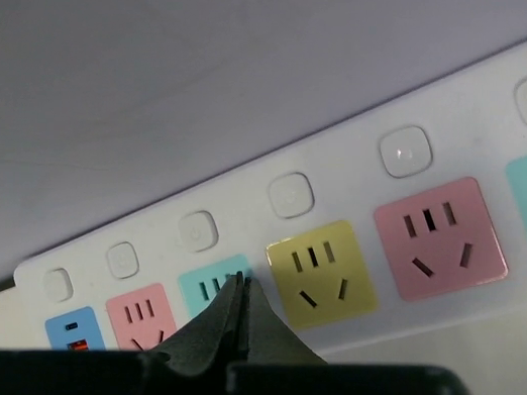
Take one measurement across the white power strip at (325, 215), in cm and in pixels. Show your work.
Actual size ≈ 7.5 cm
Endpoints: (294, 144), (379, 338)
Size in the image = √((379 − 294)² + (338 − 144)²) = 212 px
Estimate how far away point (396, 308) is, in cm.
13.5
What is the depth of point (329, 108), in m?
0.120
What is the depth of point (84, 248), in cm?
18.3
